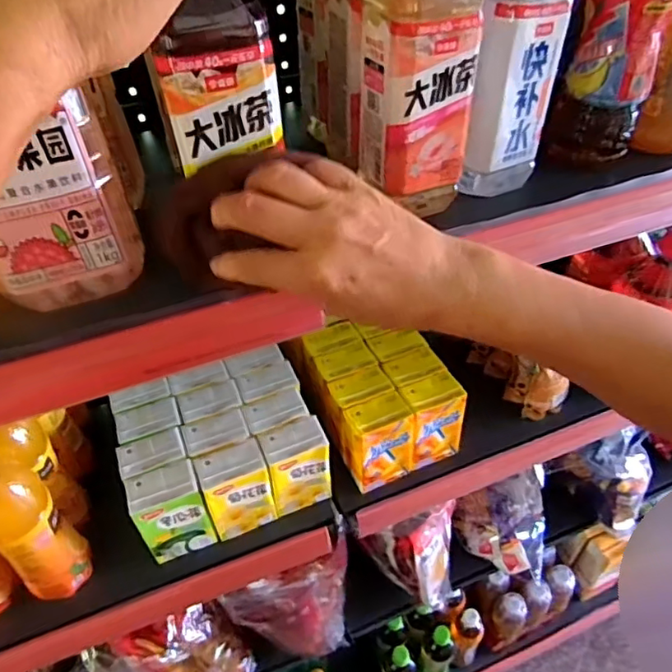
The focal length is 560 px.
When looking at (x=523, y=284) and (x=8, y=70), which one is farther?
(x=523, y=284)

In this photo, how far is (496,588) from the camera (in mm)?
1226

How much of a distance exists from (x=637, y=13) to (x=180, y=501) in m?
0.54

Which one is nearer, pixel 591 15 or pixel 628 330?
pixel 628 330

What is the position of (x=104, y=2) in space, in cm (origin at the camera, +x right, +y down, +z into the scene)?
(-8.1, -11.6, 19.6)

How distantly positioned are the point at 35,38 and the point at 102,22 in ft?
0.08

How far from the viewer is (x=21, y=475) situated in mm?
491

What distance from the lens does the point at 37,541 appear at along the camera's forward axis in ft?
1.65

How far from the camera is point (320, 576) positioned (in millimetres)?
794

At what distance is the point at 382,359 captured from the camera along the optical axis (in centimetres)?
65.0

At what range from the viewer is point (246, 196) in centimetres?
29.7

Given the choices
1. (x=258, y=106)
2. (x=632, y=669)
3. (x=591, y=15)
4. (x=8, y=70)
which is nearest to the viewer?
(x=8, y=70)

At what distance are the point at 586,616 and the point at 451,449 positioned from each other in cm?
99.6

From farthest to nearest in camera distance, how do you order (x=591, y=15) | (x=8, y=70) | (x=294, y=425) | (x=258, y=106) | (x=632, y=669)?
(x=632, y=669)
(x=294, y=425)
(x=591, y=15)
(x=258, y=106)
(x=8, y=70)

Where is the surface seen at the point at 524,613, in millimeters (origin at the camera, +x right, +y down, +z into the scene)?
(407, 598, 1210)

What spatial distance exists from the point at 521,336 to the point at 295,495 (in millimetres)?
373

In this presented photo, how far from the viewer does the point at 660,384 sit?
1.066 feet

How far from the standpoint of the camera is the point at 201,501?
0.55m

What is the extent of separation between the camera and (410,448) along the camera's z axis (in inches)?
24.98

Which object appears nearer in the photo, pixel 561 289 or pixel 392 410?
pixel 561 289

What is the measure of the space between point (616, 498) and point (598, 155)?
71.4 centimetres

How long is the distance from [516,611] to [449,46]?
1.21 meters

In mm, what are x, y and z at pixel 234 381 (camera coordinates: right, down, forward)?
(-115, 51, 635)
